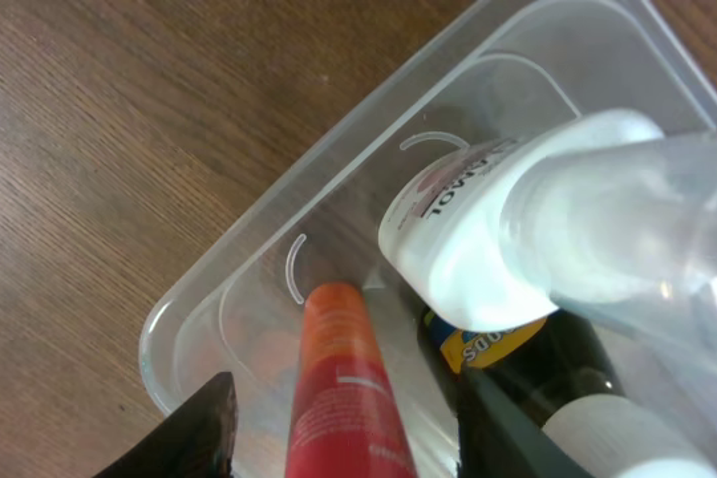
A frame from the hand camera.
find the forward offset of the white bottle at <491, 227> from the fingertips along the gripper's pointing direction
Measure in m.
0.011
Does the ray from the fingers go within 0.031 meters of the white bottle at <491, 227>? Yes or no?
No
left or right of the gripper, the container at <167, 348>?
left
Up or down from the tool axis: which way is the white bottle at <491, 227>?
up
